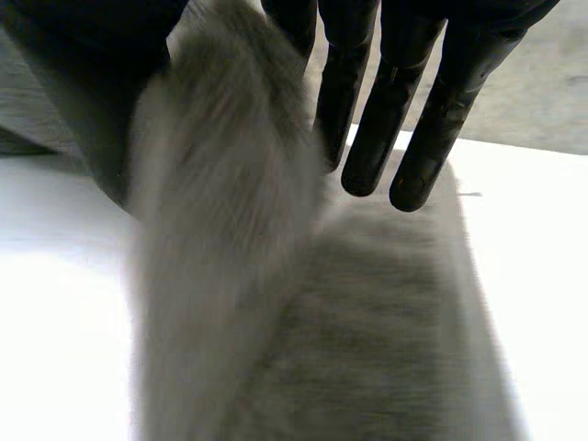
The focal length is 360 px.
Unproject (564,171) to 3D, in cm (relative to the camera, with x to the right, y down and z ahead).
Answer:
(38.1, -6.4, 49.9)

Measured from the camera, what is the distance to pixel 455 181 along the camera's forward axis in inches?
17.84

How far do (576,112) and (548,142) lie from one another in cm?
5.5

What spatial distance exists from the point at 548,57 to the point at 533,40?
33mm

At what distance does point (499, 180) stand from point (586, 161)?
198 mm

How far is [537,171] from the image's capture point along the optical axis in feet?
1.63

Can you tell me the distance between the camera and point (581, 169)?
1.664ft

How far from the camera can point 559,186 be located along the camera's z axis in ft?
1.49

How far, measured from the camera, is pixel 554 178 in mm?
475

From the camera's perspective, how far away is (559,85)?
0.54 meters

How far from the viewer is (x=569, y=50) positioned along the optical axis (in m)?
0.52

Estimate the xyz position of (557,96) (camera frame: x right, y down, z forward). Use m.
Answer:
(0.408, -0.186, 0.548)

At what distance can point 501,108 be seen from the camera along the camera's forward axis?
1.889 ft

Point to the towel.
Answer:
(221, 240)
